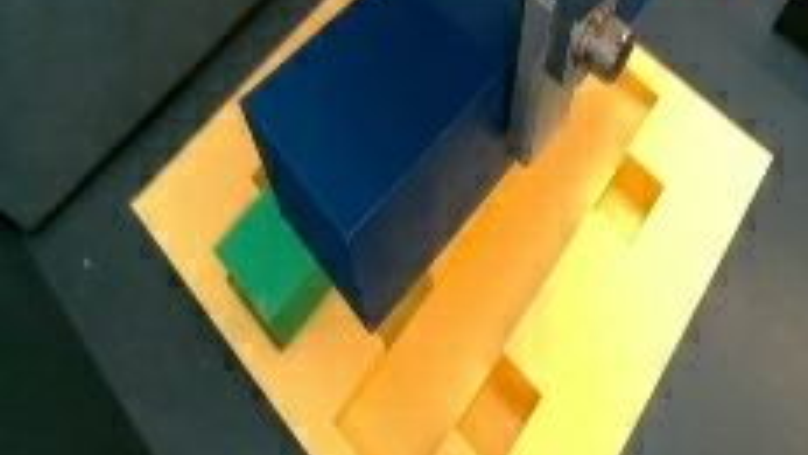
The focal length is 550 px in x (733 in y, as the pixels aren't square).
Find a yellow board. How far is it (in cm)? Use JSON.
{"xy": [473, 439], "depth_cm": 25.3}
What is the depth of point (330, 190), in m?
0.107
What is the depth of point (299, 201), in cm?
11.8
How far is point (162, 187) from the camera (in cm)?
27.4
